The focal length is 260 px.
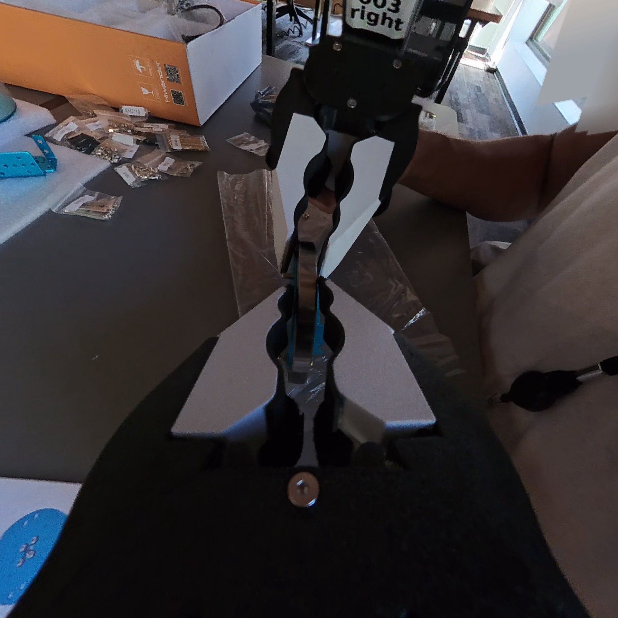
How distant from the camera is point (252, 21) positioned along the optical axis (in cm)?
46.0

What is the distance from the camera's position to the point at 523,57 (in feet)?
10.121

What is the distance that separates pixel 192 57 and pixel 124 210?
0.221 meters

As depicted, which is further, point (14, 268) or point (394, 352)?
point (14, 268)

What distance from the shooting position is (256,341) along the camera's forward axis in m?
0.092

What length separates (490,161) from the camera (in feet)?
0.999

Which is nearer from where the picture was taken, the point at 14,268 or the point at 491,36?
the point at 14,268

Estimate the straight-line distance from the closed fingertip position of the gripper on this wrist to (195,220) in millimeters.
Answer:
190

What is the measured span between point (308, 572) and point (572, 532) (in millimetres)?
221

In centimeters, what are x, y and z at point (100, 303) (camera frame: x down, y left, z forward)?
(-0.4, 16.9, 21.1)

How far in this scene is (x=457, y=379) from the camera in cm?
22.1

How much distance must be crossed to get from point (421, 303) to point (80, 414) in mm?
288

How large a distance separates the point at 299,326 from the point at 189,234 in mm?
196

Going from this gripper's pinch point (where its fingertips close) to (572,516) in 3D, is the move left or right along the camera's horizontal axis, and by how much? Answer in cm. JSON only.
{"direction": "right", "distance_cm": 16.1}

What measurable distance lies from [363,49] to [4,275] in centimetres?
32.0

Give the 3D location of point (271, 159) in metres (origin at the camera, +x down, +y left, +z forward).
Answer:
(-0.092, 0.023, 0.160)

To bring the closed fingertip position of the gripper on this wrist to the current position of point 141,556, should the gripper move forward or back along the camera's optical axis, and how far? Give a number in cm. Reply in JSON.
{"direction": "back", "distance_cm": 11.1}

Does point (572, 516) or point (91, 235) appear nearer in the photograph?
point (572, 516)

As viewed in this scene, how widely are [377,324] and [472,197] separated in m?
0.324

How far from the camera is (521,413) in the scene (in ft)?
0.654

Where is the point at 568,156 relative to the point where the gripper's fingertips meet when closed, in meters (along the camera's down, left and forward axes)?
(-0.153, -0.285, 0.132)

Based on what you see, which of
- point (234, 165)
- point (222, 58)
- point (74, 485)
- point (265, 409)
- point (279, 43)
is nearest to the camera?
point (265, 409)

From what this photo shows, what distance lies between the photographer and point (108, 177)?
0.292 metres

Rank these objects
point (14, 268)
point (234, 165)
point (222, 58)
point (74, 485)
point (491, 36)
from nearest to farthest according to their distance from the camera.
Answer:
point (74, 485), point (14, 268), point (234, 165), point (222, 58), point (491, 36)

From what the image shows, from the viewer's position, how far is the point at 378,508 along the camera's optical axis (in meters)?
0.047

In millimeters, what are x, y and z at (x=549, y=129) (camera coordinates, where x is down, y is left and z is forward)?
(-1560, -2091, 2250)

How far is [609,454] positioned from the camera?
5.94 inches
